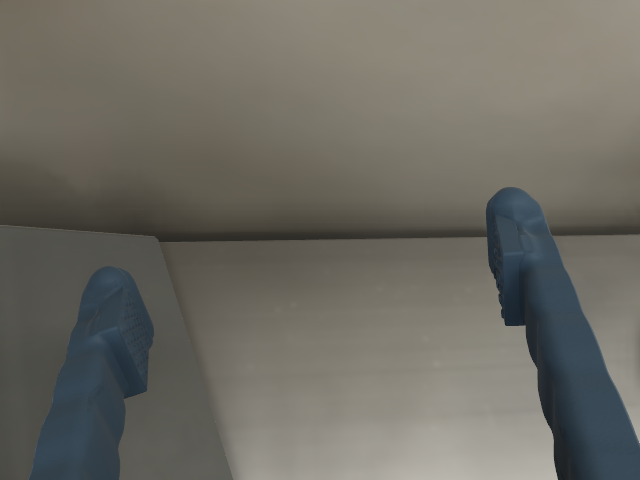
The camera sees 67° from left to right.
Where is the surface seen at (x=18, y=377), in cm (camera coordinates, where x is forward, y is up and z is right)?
(21.4, -6.1, -13.4)

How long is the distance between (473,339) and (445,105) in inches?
6.32

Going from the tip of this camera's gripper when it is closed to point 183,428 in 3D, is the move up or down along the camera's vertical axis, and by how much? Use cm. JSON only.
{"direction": "down", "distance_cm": 8.5}

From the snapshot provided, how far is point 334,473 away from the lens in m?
0.278

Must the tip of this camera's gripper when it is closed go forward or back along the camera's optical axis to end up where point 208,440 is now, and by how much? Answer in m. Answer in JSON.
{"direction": "forward", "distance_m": 0.067}

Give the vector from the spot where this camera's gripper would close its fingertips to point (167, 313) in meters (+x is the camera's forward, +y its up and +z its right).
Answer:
(0.106, -0.034, -0.086)

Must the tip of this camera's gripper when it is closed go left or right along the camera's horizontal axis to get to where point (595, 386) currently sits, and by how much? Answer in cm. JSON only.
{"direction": "right", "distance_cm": 5.4}

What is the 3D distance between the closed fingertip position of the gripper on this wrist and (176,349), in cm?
13.1

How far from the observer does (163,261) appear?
0.309m

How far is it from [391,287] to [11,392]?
241mm

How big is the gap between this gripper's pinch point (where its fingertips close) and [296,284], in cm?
18.0

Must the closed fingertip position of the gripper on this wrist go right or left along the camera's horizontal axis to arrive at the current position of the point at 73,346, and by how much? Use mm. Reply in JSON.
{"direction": "left", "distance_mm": 67}

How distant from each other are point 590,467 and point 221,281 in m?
0.298

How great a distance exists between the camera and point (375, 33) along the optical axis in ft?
0.847

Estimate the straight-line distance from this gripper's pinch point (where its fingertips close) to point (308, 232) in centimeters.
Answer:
21.5

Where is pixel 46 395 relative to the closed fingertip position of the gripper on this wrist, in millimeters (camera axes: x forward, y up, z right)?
(39, -60, -119)

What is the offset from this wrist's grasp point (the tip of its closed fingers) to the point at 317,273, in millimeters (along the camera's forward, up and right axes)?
(185, -16, 1)

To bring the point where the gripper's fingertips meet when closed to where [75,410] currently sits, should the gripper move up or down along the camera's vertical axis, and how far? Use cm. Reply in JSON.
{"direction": "down", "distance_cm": 3.0}

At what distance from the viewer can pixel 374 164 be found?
336 mm

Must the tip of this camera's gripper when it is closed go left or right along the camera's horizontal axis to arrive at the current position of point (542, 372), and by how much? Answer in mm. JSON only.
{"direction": "right", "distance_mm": 51}
